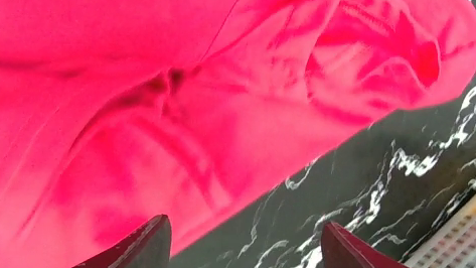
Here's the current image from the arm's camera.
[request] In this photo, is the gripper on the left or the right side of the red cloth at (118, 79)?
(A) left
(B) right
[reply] B
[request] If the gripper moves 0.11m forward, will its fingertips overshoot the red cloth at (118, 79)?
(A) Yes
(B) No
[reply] A
